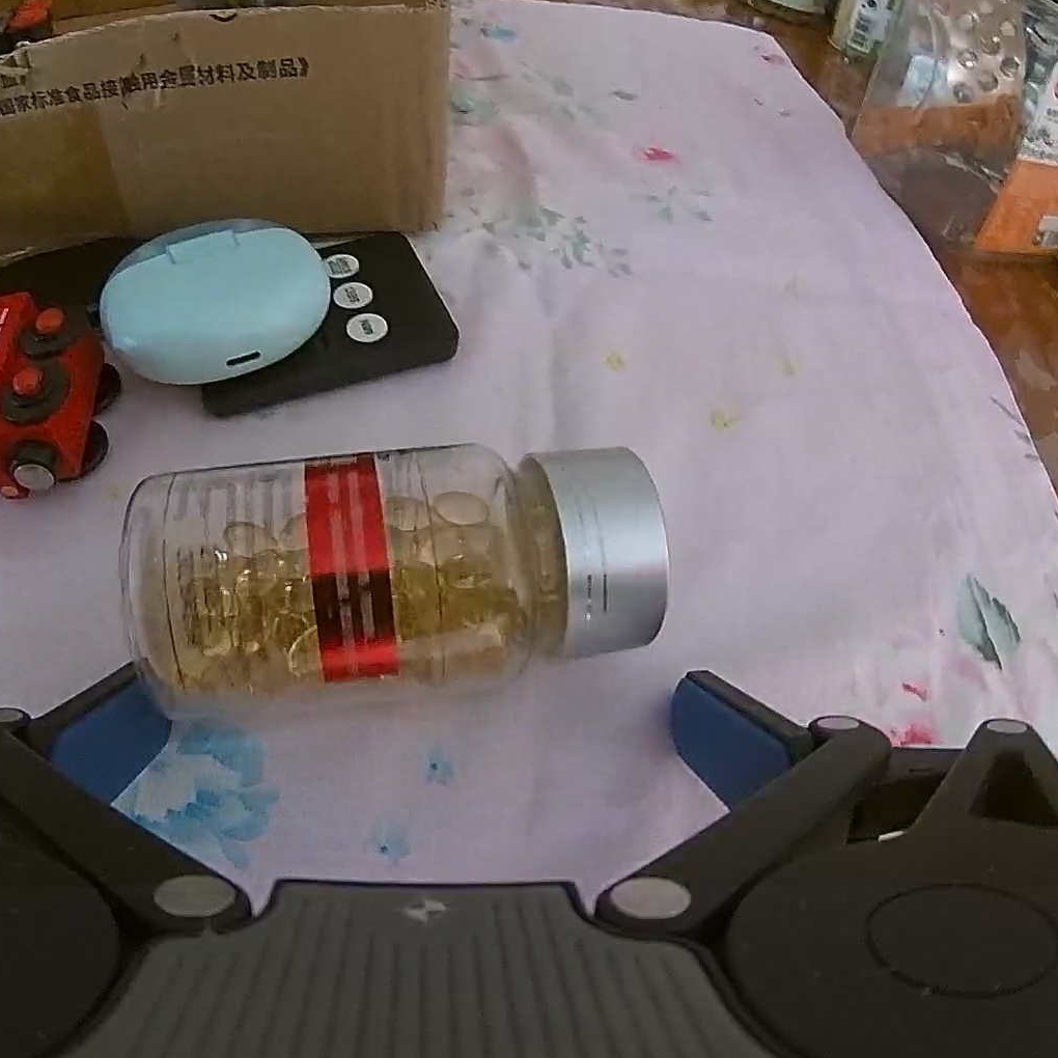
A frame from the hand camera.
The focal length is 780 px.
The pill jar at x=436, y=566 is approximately 36 millimeters in width.
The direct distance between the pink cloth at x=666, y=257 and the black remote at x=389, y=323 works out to 99 millimeters.
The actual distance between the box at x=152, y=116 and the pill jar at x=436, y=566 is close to 156 millimeters.
